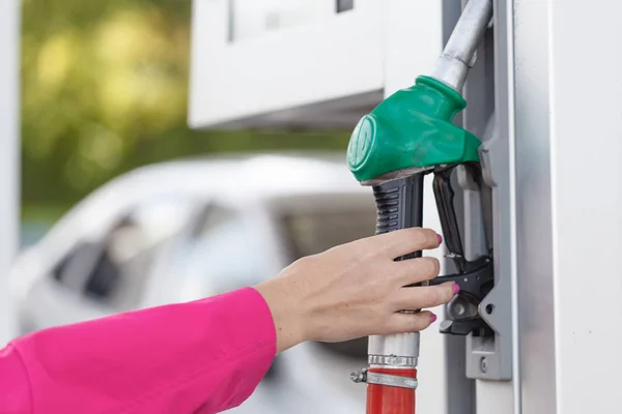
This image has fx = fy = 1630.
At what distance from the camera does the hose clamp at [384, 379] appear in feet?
4.1
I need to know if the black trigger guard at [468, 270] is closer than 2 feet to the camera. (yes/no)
no
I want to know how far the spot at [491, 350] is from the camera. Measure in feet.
4.3
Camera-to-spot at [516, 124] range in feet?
4.2
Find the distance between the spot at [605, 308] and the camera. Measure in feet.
4.1
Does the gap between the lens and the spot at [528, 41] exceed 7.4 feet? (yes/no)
no
